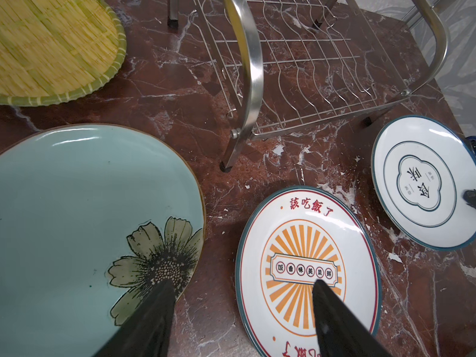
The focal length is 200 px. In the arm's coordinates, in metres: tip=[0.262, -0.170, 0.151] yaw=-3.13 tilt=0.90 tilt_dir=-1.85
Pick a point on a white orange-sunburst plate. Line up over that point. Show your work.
White orange-sunburst plate: at (304, 243)
Where the gripper would land: (198, 277)
Error right in the picture ≈ 0.133 m
Error up in the picture ≈ 0.034 m
Picture right, in the arm's axes = (cos(yaw), sin(yaw)) = (cos(-3.13), sin(-3.13)) = (-1.000, -0.012)
Picture up, in the arm's axes = (-sin(yaw), cos(yaw)) = (0.012, -1.000)
Move = error right · picture right + error up · picture up = 0.133 · (-1.000, -0.012) + 0.034 · (0.012, -1.000) = (-0.133, -0.036) m
New position = tip + move = (0.262, -0.170) + (-0.133, -0.036) = (0.129, -0.206) m
Length of the move = √((-0.133)² + (-0.036)²) = 0.138 m
Lined up before the move (within 0.02 m)? 0.138 ≥ 0.02, so no
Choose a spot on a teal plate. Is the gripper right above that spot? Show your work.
Teal plate: at (81, 210)
Where the gripper would land: (198, 277)
Error right in the picture ≈ -0.117 m
Error up in the picture ≈ 0.058 m
Picture right, in the arm's axes = (cos(yaw), sin(yaw)) = (cos(-3.13), sin(-3.13)) = (-1.000, -0.012)
Picture up, in the arm's axes = (-sin(yaw), cos(yaw)) = (0.012, -1.000)
Move = error right · picture right + error up · picture up = -0.117 · (-1.000, -0.012) + 0.058 · (0.012, -1.000) = (0.118, -0.057) m
New position = tip + move = (0.262, -0.170) + (0.118, -0.057) = (0.380, -0.227) m
Length of the move = √(0.118² + (-0.057)²) = 0.131 m
Lined up (within 0.02 m)? 0.131 ≥ 0.02, so no
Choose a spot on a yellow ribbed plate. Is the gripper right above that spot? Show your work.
Yellow ribbed plate: at (43, 49)
Where the gripper would land: (198, 277)
Error right in the picture ≈ -0.192 m
Error up in the picture ≈ 0.226 m
Picture right, in the arm's axes = (cos(yaw), sin(yaw)) = (cos(-3.13), sin(-3.13)) = (-1.000, -0.012)
Picture up, in the arm's axes = (-sin(yaw), cos(yaw)) = (0.012, -1.000)
Move = error right · picture right + error up · picture up = -0.192 · (-1.000, -0.012) + 0.226 · (0.012, -1.000) = (0.195, -0.224) m
New position = tip + move = (0.262, -0.170) + (0.195, -0.224) = (0.457, -0.394) m
Length of the move = √(0.195² + (-0.224)²) = 0.297 m
Lined up (within 0.02 m)? 0.297 ≥ 0.02, so no
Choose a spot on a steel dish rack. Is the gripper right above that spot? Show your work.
Steel dish rack: at (290, 47)
Where the gripper would land: (198, 277)
Error right in the picture ≈ 0.144 m
Error up in the picture ≈ 0.374 m
Picture right, in the arm's axes = (cos(yaw), sin(yaw)) = (cos(-3.13), sin(-3.13)) = (-1.000, -0.012)
Picture up, in the arm's axes = (-sin(yaw), cos(yaw)) = (0.012, -1.000)
Move = error right · picture right + error up · picture up = 0.144 · (-1.000, -0.012) + 0.374 · (0.012, -1.000) = (-0.140, -0.376) m
New position = tip + move = (0.262, -0.170) + (-0.140, -0.376) = (0.122, -0.546) m
Length of the move = √((-0.140)² + (-0.376)²) = 0.401 m
Lined up (within 0.02 m)? 0.401 ≥ 0.02, so no
